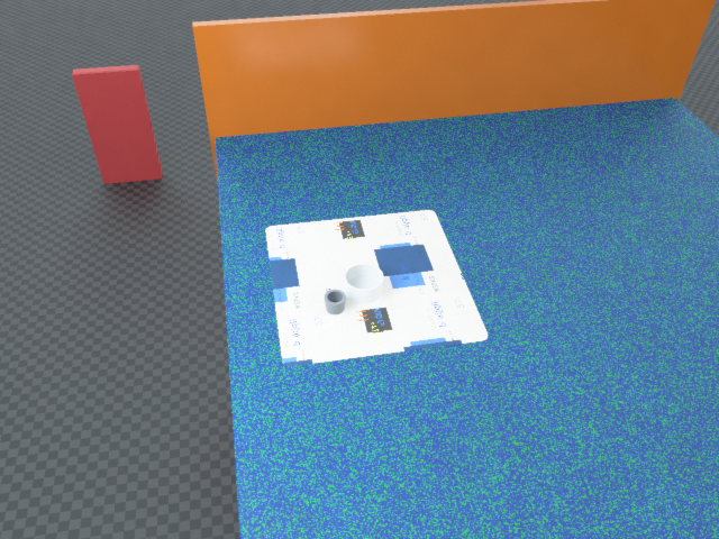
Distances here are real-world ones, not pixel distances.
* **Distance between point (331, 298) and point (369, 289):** 6.1 centimetres
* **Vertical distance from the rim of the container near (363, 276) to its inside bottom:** 2.6 centimetres
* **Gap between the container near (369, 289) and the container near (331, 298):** 1.2 centimetres
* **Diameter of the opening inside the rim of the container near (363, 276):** 5.9 centimetres
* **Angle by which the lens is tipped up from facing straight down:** 48°
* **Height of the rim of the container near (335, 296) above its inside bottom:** 2.1 centimetres
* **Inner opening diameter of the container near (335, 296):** 2.4 centimetres
